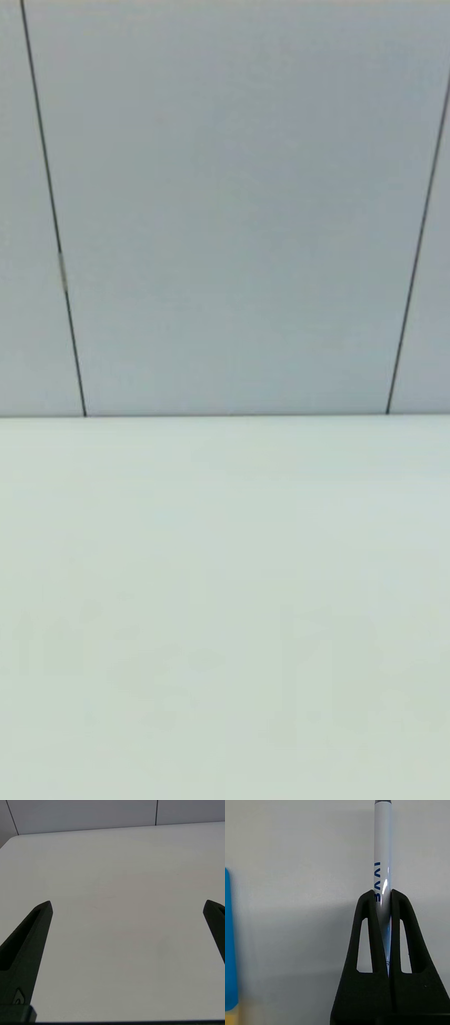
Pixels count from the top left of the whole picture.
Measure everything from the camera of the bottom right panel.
Input: More than 100 mm between the camera and the spot at (x=231, y=817)?
Output: yes
Input: How far off is the spot at (x=326, y=922) from whoever took this picture? Answer in a sentence.
Output: The spot at (x=326, y=922) is at a depth of 209 mm.
Input: What's the distance to the spot at (x=326, y=1009) from the camera position? Answer in a sentence.
Output: The spot at (x=326, y=1009) appears at a camera distance of 205 mm.
Input: How far is the spot at (x=239, y=809) from where the picture was taken? Answer in a sentence.
Output: As far as I can tell, the spot at (x=239, y=809) is 208 mm from the camera.
